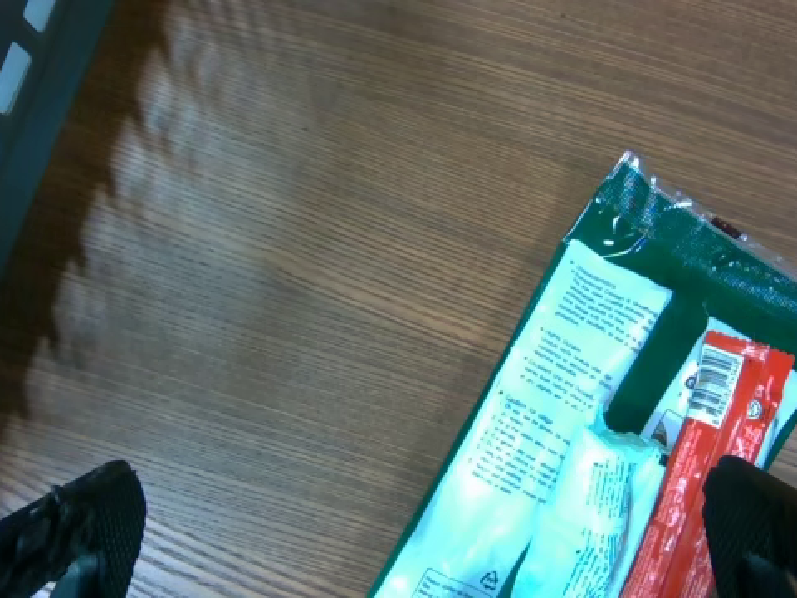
[request] Side of the green pack with respect to the end effector: left or right?
[reply] right
[request] Exercise: find the lateral displacement from the fingertips to the red packet. (in cm) Use signs: + is left.
[reply] -14.4
[request] Question for the scene: gripper goes 6 centimetres ahead in its facing direction — is the red packet still beyond it? True or false?
[reply] True.
[request] Along the gripper's pointing direction, how far is the fingertip plane from the green pack? (in cm)
[reply] 15.9
